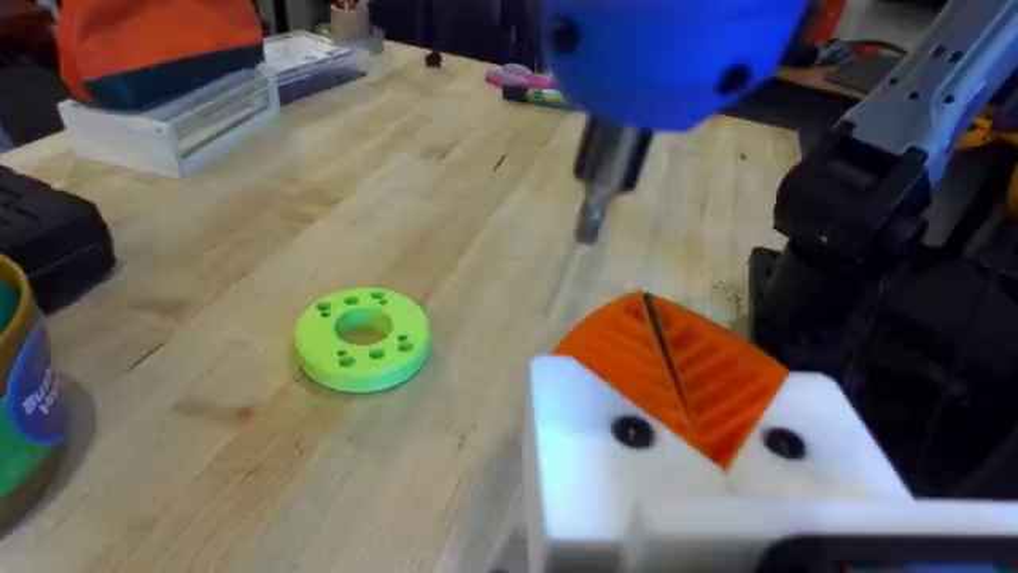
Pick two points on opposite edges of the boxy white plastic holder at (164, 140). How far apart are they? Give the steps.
Physical span ≈ 7.2 cm
Edges: (168, 101), (182, 175)
Span in the image = √((182 - 168)² + (175 - 101)²) = 75 px
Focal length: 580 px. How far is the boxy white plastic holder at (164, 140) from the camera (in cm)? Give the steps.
Distance from the camera = focal length · physical span / span in the image = 580 · 7.2 / 75 = 55.7 cm
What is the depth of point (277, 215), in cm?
51.7
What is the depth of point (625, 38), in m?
0.078
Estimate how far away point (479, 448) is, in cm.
34.5
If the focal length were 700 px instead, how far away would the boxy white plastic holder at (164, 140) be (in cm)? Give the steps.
Distance from the camera = focal length · physical span / span in the image = 700 · 7.2 / 75 = 67.2 cm
